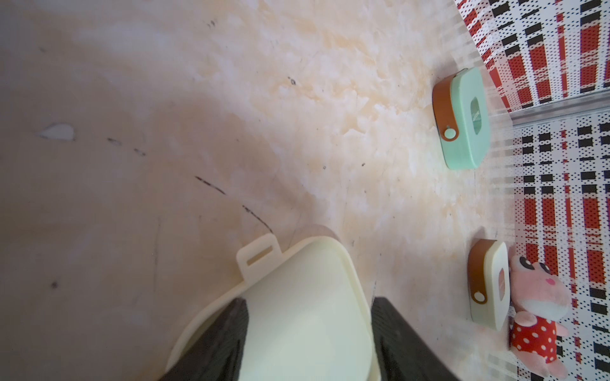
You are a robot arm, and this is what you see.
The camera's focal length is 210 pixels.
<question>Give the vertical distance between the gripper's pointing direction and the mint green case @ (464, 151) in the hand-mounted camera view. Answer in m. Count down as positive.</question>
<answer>-0.012</answer>
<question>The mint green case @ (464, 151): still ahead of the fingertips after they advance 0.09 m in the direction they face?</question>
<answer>Yep</answer>
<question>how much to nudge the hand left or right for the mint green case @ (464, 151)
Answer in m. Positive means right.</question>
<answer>0.180</answer>
